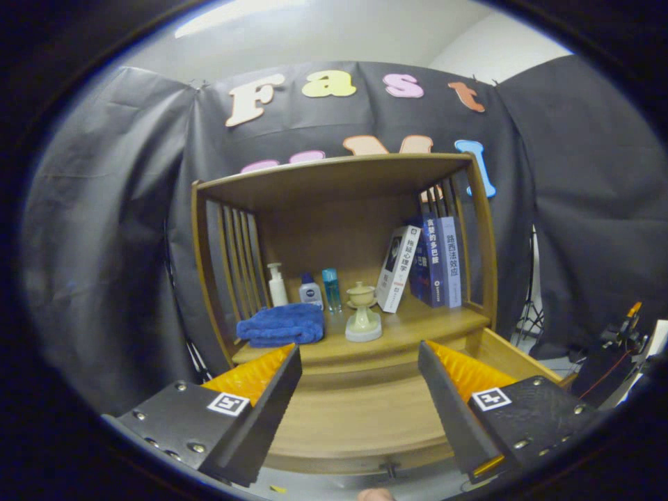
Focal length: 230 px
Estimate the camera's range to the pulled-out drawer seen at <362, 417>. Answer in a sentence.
Measured from the camera, the pulled-out drawer seen at <362, 417> is 29.9 cm away.

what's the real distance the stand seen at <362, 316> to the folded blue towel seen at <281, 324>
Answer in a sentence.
The distance from the stand seen at <362, 316> to the folded blue towel seen at <281, 324> is 16.5 cm.

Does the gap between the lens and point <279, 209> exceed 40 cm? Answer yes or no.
yes

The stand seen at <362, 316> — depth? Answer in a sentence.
The scene depth at the stand seen at <362, 316> is 44.1 cm.

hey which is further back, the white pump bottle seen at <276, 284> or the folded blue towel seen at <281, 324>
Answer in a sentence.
In this photo, of the white pump bottle seen at <276, 284> and the folded blue towel seen at <281, 324>, the more distant one is the white pump bottle.

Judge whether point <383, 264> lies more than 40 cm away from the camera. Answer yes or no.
yes

